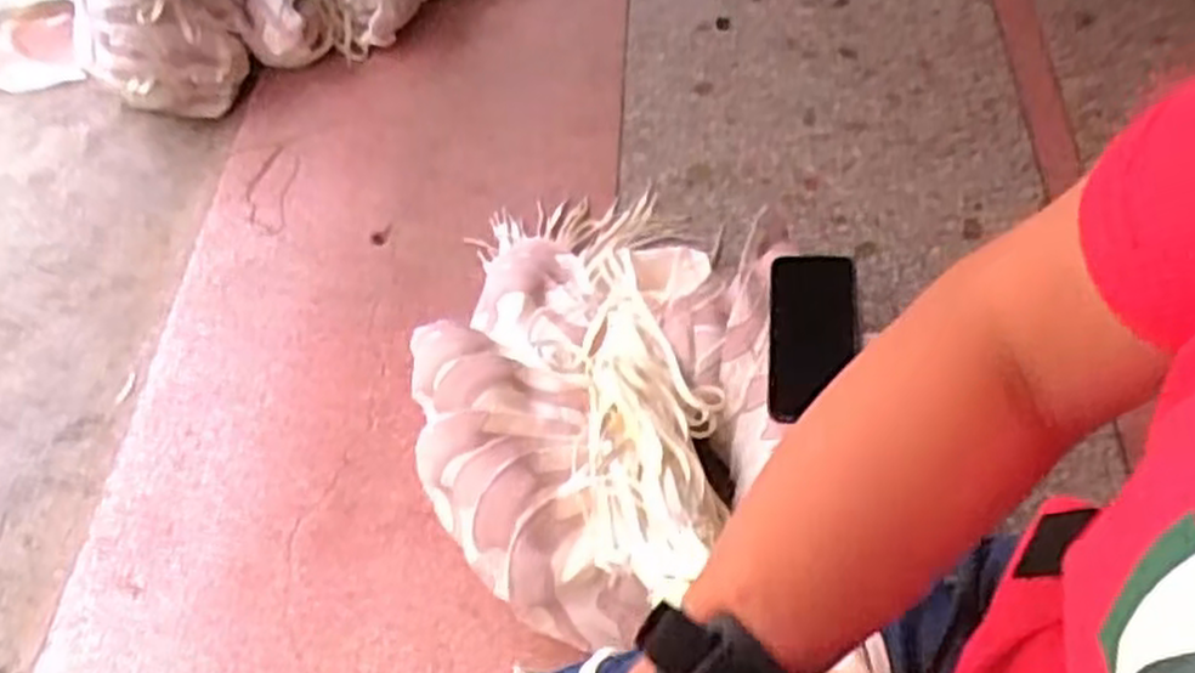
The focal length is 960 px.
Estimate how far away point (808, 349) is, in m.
0.875
